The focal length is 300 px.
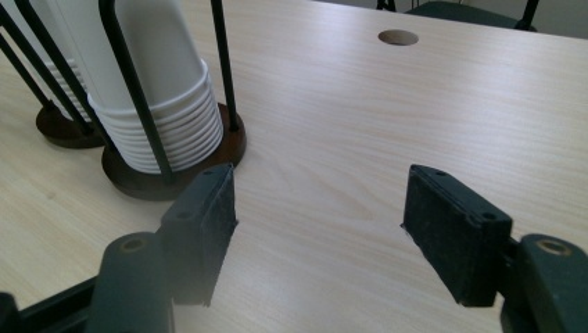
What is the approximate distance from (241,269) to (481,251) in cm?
12.8

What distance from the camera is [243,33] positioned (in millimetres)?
398

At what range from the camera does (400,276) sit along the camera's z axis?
0.527 feet

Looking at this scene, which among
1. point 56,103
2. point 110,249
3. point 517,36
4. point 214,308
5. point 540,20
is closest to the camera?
point 110,249

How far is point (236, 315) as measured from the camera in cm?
15.0

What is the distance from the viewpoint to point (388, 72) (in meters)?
0.314

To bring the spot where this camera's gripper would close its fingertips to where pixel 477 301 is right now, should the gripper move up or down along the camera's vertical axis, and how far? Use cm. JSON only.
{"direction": "down", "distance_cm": 2.6}

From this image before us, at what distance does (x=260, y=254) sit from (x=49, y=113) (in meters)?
0.240

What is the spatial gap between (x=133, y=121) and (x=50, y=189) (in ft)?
0.335

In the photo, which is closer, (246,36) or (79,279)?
(79,279)

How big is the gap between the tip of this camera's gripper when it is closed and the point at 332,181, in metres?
0.101

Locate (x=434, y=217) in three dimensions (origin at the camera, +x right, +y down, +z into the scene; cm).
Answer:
(3.9, 1.4, 8.3)

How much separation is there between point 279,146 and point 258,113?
5.0 centimetres

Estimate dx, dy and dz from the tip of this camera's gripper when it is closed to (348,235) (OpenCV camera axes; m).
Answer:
(0.024, 0.035, 0.068)

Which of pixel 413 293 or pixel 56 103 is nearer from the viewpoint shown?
pixel 413 293

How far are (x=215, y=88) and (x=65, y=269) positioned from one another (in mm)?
199

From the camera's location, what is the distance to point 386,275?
161 mm

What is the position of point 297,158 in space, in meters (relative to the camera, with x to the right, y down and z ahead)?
(0.003, -0.005, 0.229)

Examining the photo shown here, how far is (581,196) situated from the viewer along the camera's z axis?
196mm

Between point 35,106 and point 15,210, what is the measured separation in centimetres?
14.5

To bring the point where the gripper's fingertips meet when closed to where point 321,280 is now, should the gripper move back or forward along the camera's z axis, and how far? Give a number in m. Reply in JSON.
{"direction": "forward", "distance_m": 0.048}

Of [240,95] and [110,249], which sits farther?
[240,95]

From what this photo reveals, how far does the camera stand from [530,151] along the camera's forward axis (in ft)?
0.741

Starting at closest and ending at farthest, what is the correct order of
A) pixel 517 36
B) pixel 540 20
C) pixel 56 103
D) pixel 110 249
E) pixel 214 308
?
1. pixel 110 249
2. pixel 214 308
3. pixel 56 103
4. pixel 517 36
5. pixel 540 20

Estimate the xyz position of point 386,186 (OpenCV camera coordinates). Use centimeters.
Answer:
(6.3, 1.4, 20.6)

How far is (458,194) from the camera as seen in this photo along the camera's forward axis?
0.078m

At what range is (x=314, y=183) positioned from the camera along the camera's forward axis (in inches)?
8.30
